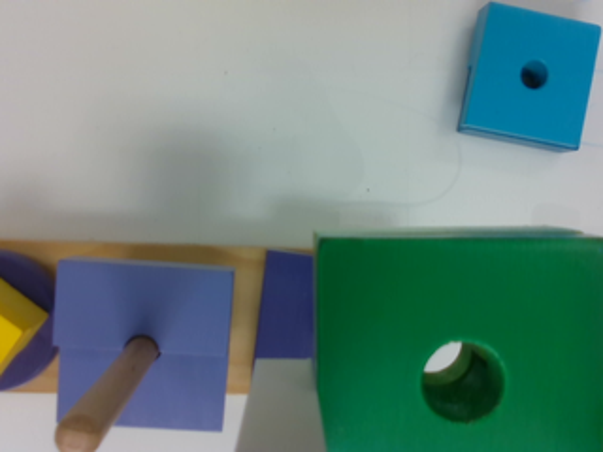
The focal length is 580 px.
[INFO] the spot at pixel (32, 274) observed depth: 31.0 centimeters
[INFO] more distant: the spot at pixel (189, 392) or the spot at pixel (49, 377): the spot at pixel (49, 377)
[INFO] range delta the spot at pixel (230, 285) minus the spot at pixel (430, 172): -9.1 centimeters
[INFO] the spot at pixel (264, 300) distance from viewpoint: 31.8 centimeters
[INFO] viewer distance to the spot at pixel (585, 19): 36.0 centimeters
